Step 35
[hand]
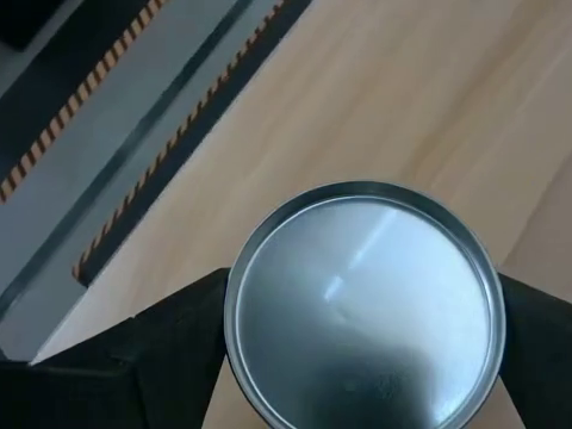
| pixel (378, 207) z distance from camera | 3.9 inches |
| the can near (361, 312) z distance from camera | 3.7 inches |
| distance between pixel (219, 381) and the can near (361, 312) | 5.5 inches |
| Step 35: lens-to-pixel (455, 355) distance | 3.4 inches |
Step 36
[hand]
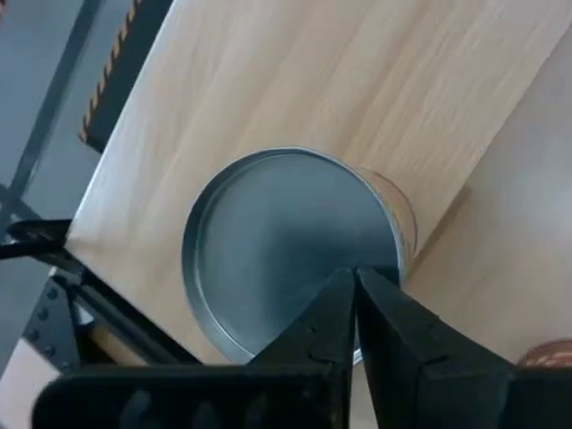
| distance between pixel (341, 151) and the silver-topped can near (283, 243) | 3.4 inches |
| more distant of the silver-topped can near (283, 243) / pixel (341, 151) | pixel (341, 151) |
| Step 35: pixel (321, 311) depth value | 3.8 inches |
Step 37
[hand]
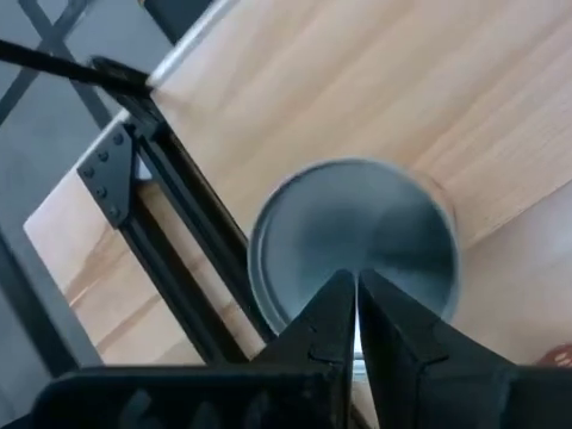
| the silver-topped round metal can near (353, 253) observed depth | 4.9 inches |
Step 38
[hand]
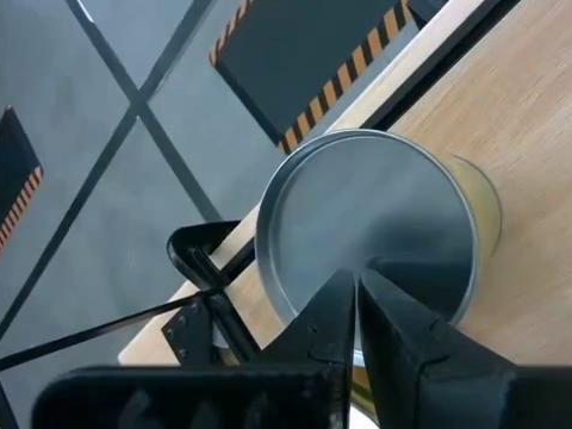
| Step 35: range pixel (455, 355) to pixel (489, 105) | 6.7 inches |
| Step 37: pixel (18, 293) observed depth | 65.1 inches |
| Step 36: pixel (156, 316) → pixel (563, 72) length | 11.0 inches |
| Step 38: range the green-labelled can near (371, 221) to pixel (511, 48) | 4.7 inches |
